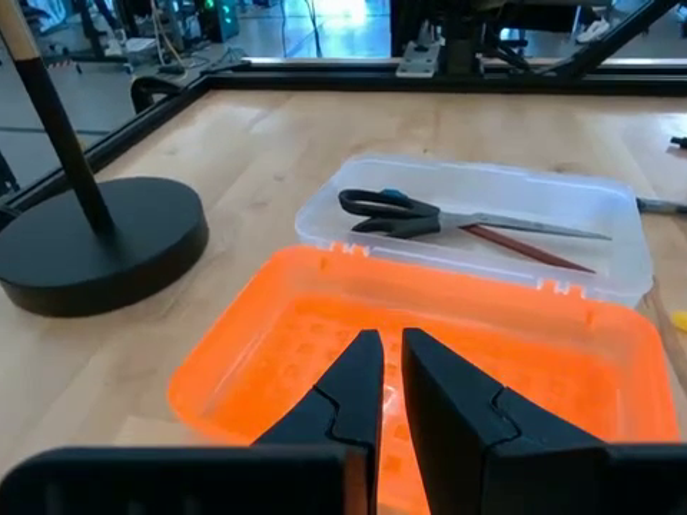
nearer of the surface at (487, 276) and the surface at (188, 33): the surface at (487, 276)
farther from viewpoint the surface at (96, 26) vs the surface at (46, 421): the surface at (96, 26)
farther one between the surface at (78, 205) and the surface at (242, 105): the surface at (242, 105)
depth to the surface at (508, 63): 645 millimetres
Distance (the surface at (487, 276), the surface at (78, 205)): 328 millimetres
